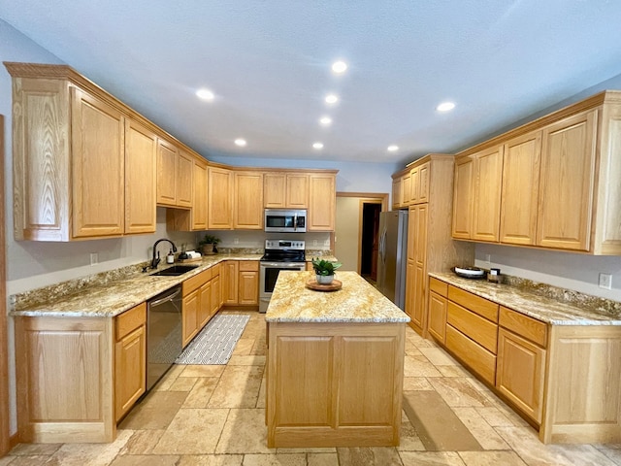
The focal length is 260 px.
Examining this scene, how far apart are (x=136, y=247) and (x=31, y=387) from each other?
1.54 m

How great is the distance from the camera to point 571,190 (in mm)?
1960

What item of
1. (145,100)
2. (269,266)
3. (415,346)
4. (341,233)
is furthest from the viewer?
(341,233)

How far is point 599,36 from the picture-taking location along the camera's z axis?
155cm

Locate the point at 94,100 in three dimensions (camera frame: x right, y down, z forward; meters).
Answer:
(-1.60, -0.98, 1.90)

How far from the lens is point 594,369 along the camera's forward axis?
1830mm

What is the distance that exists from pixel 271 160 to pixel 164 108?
229 cm

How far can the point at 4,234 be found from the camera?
5.34 ft

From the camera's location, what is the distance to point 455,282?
290cm

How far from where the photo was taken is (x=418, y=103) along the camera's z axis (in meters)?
2.46

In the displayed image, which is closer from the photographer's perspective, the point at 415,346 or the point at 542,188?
the point at 542,188

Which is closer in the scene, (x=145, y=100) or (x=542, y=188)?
(x=542, y=188)

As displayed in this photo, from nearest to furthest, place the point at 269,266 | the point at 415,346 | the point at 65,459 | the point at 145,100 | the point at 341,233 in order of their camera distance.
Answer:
the point at 65,459 < the point at 145,100 < the point at 415,346 < the point at 269,266 < the point at 341,233

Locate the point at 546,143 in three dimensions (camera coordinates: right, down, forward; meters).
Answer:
(1.97, -0.75, 2.13)

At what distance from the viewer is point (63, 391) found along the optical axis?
174cm

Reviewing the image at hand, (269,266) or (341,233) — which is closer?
(269,266)

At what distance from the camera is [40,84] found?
5.51ft

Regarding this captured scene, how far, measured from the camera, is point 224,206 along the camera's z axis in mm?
4488

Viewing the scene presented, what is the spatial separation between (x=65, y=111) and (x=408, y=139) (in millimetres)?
3519

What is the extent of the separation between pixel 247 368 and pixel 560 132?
3514 mm

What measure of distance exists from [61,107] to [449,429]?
3581 millimetres

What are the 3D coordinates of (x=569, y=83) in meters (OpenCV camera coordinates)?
(2.11, -1.22, 2.09)

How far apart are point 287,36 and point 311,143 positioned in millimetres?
2189
